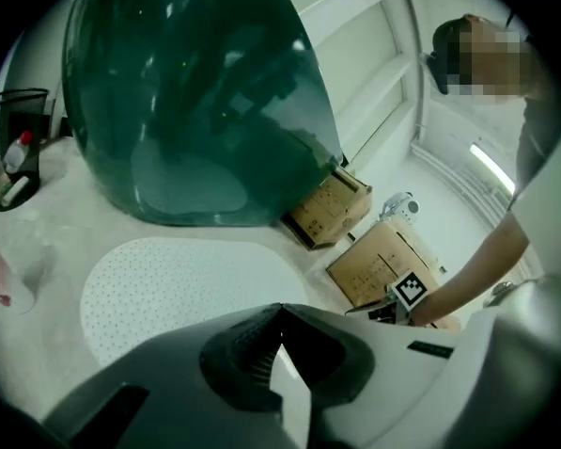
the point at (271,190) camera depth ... 52.0 cm
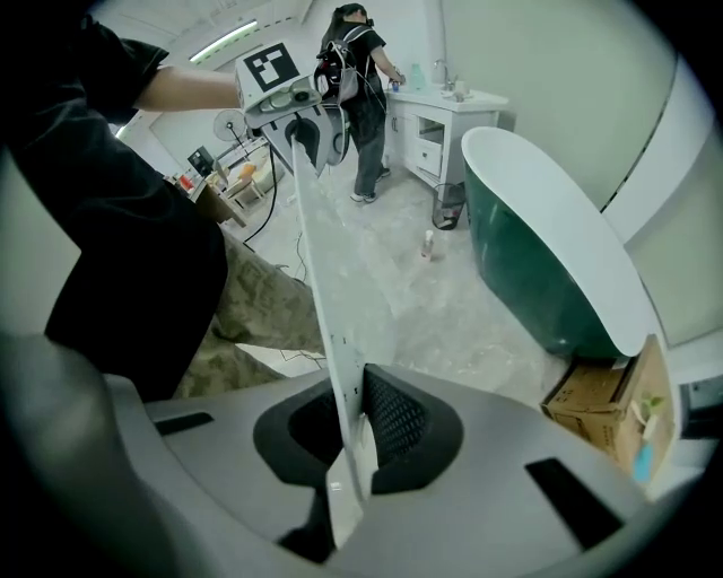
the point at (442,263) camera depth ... 104.2 cm
